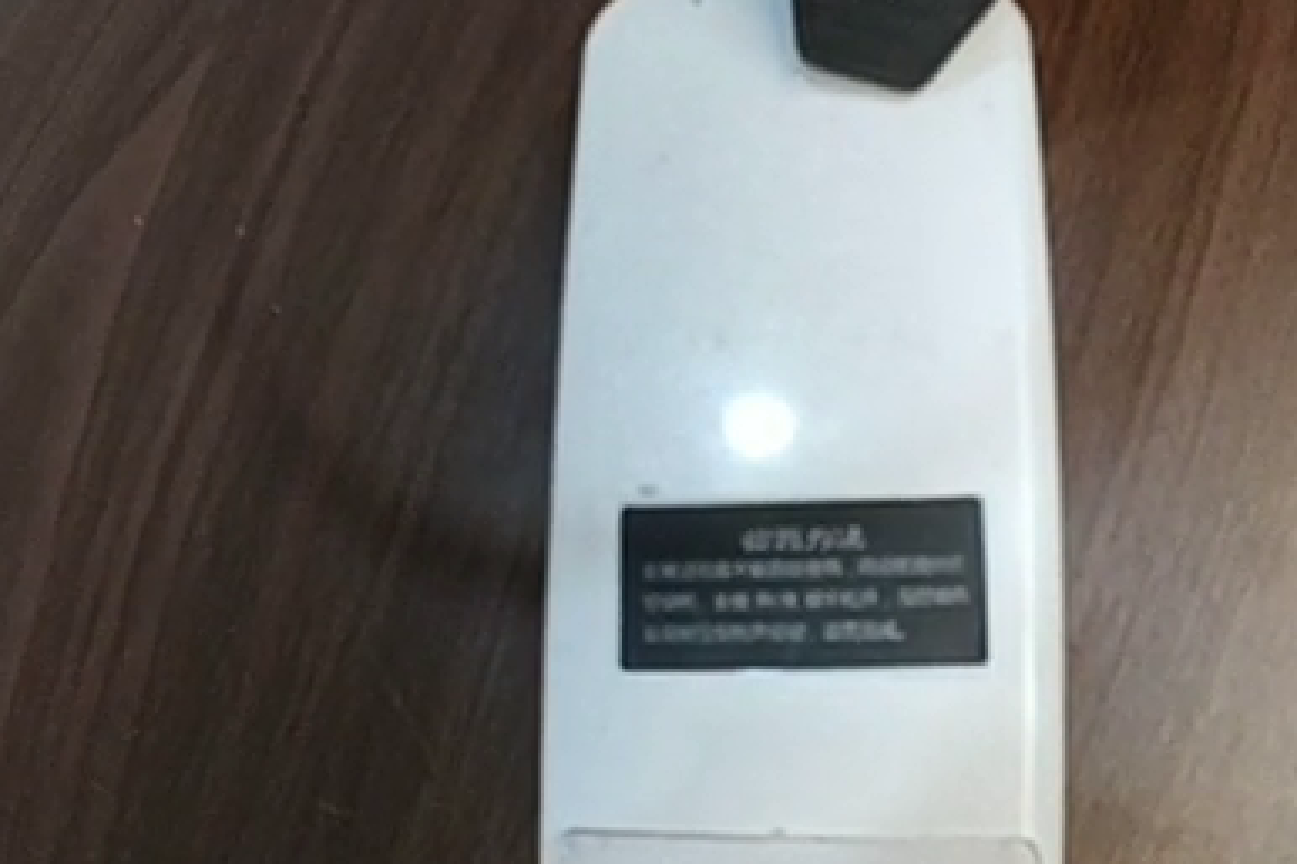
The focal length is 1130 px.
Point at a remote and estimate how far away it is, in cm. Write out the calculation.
Position in the image: (808, 384)
Endpoints: (546, 593), (1063, 593)
Span in pixels = 1063 - 546 = 517 px
Physical span ≈ 5.2 cm
Distance from the camera = focal length × physical span / span in pixels = 1130 × 5.2 / 517 = 11.4 cm
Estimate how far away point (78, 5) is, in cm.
17.5
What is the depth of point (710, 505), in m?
0.113
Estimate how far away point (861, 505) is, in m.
0.111
